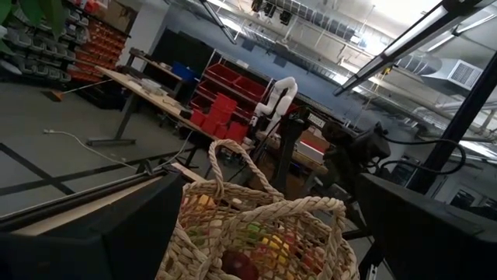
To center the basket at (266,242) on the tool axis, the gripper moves 0.8 inches right and 11.6 inches down.
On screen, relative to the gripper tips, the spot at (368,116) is higher.
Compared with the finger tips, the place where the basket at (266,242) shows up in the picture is lower.
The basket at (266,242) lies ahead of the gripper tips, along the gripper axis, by 11.8 inches.
